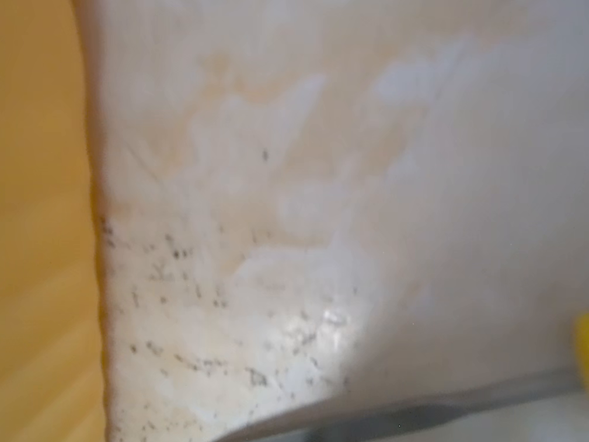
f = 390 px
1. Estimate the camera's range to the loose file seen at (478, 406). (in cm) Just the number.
7.4
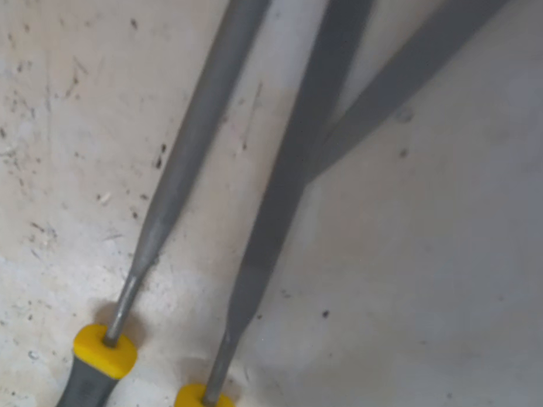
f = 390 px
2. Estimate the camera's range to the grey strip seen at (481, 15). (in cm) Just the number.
7.8
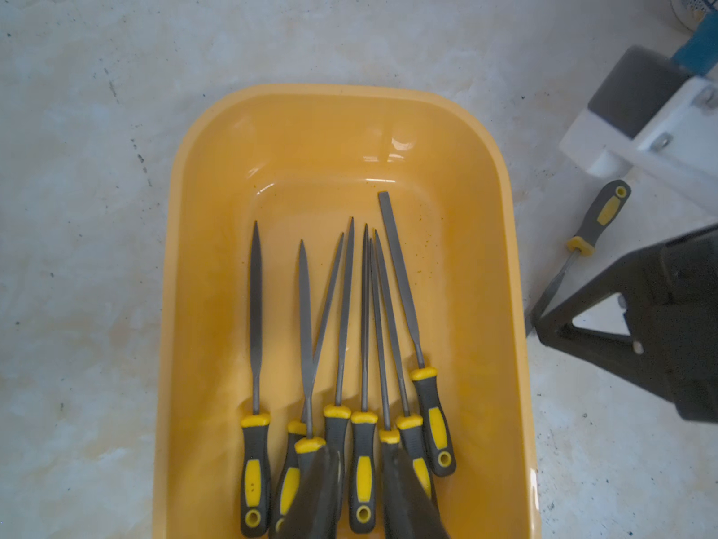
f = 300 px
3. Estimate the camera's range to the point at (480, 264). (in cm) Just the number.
16.9
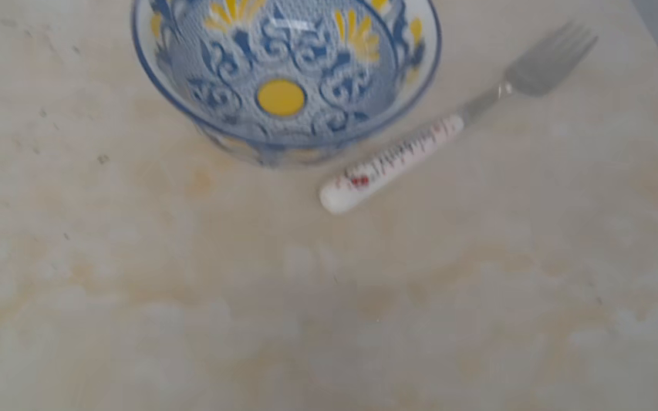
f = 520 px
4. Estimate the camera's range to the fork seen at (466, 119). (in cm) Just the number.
25.4
